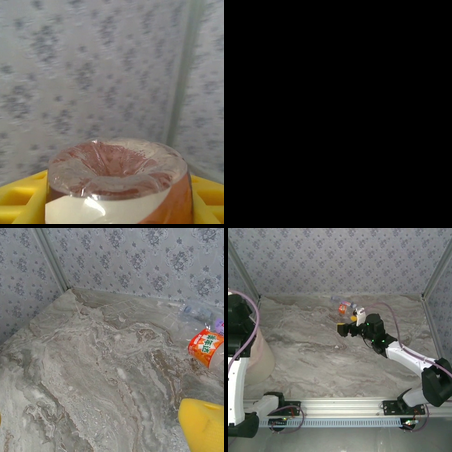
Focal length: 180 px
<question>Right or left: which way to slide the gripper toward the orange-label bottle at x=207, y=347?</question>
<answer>right</answer>
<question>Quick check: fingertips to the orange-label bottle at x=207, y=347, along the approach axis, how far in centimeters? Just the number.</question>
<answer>19.2</answer>
